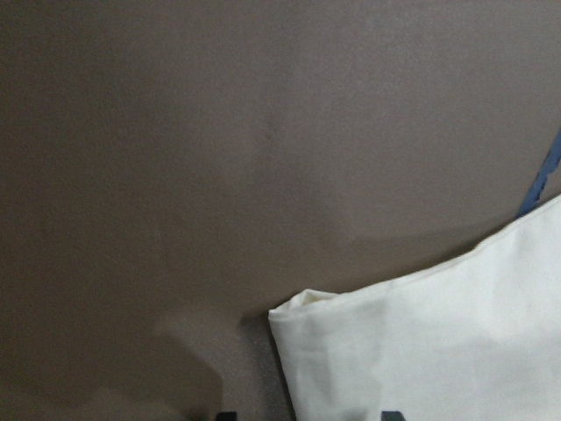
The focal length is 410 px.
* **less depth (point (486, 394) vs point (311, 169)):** Point (311, 169)
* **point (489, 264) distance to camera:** 183mm
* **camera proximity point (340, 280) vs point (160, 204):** Point (160, 204)
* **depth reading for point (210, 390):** 155mm
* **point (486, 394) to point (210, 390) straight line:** 126mm
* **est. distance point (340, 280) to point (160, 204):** 77mm
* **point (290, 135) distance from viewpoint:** 154mm
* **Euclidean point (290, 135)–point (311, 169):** 16mm
